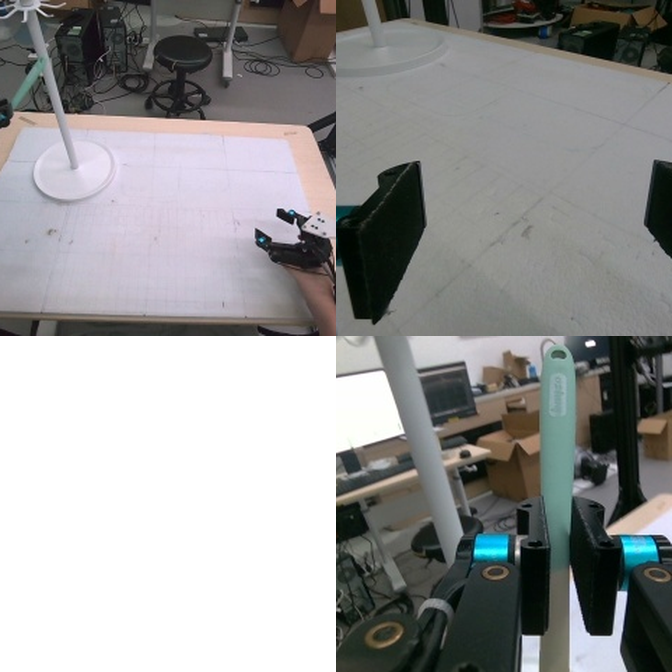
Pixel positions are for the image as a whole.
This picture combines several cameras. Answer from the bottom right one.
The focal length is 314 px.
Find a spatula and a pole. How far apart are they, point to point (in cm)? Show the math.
Spatula: at (557, 444), depth ≈ 10.6 cm
Pole: at (423, 450), depth ≈ 21.6 cm
Offset in the image plane ≈ 8.4 cm
Depth offset = 21.6 − 10.6 = 11.0 cm
Distance = √(offset in the image plane² + depth offset²) = √(8.4² + 11.0²) = 13.8 cm
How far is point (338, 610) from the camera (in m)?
1.43
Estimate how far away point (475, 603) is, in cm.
6.1
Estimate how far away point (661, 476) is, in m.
2.70
